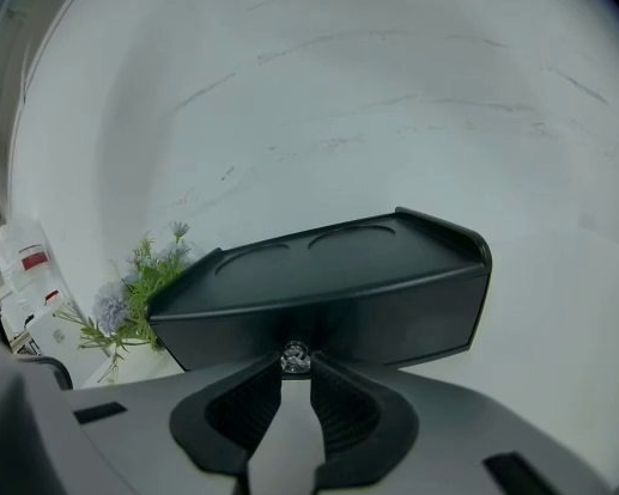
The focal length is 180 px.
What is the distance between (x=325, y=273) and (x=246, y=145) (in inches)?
7.43

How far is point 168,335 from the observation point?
0.339ft

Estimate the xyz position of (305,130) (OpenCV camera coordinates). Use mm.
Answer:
(-2, -136, 195)

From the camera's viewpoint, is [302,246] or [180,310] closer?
[180,310]

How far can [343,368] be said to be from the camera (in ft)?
0.251

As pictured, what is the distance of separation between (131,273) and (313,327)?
19.4 centimetres

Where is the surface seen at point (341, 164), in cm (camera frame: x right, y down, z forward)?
(3.8, -9.7, 20.4)

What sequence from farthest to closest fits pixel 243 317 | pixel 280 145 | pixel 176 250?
pixel 280 145, pixel 176 250, pixel 243 317

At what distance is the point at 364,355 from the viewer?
0.367 feet

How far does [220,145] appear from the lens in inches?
8.14

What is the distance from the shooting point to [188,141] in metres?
0.207

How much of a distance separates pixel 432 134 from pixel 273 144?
7.45 inches

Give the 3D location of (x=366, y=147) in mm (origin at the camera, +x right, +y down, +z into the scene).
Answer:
(67, -115, 195)

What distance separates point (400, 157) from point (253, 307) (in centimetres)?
21.9

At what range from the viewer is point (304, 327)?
11.0 centimetres

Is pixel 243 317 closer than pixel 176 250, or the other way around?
pixel 243 317

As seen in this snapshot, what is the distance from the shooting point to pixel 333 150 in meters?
0.199

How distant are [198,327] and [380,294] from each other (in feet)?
0.366

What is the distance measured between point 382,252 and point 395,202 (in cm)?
10.6

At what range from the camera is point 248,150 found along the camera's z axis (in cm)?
20.7

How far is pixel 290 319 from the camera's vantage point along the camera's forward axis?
107 mm

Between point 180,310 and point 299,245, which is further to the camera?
point 299,245

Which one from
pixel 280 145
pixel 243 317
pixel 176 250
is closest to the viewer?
pixel 243 317
